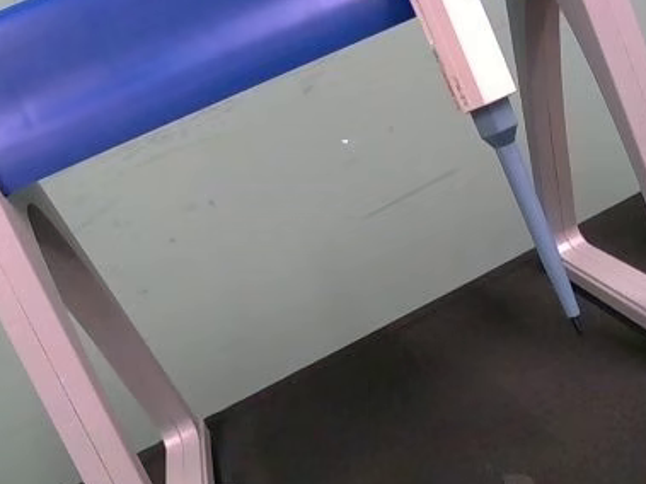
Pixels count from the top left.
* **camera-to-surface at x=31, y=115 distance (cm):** 27
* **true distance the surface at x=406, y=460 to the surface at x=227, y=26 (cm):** 22
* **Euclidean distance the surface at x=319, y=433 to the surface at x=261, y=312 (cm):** 36
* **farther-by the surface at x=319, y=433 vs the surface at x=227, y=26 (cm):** 11
